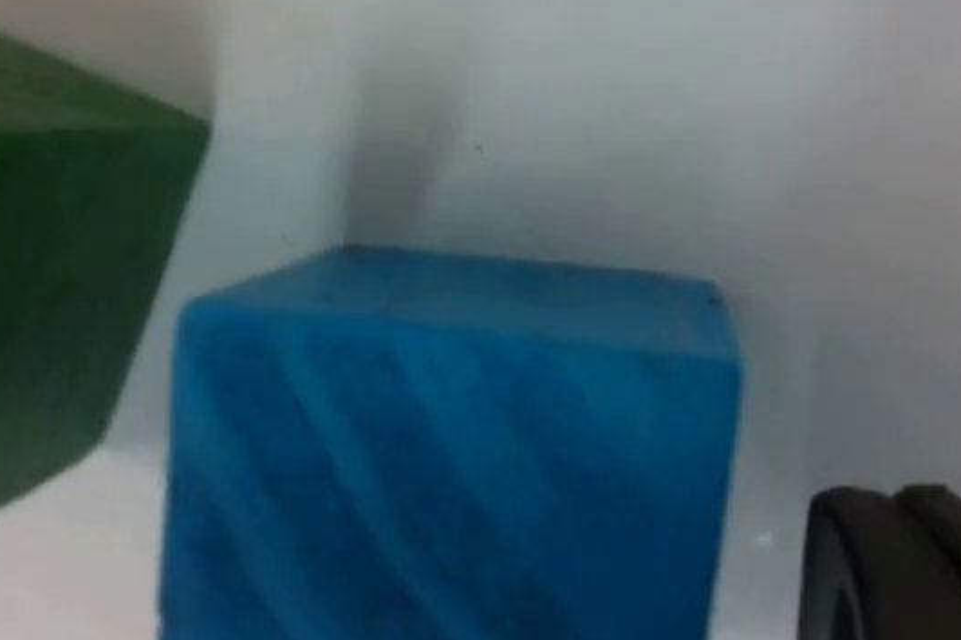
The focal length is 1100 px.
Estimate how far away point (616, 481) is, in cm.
9.4
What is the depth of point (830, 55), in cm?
13.6
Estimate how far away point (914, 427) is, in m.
0.140
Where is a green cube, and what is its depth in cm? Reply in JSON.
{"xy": [42, 179], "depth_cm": 11.3}
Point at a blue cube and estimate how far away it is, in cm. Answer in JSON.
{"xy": [452, 463], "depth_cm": 9.6}
